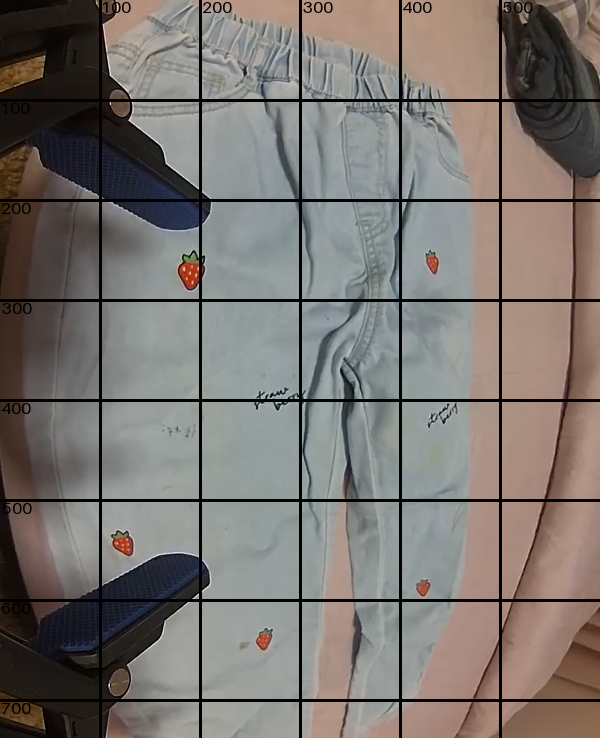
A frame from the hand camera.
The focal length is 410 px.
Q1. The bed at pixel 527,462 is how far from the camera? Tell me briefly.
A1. I'd estimate 49.5 cm.

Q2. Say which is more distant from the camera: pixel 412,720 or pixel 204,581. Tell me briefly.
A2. Pixel 412,720 is deeper.

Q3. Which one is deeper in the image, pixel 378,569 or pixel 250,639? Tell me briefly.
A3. pixel 378,569

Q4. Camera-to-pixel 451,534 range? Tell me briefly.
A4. It's about 30.5 cm away.

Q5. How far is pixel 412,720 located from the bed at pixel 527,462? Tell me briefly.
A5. That's roughly 43.9 cm.

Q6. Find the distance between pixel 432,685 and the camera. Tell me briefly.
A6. Looks like 45.4 cm.

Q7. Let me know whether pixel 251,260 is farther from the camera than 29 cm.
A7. no

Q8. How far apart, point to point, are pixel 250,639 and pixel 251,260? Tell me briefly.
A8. I'd say 24.3 cm.

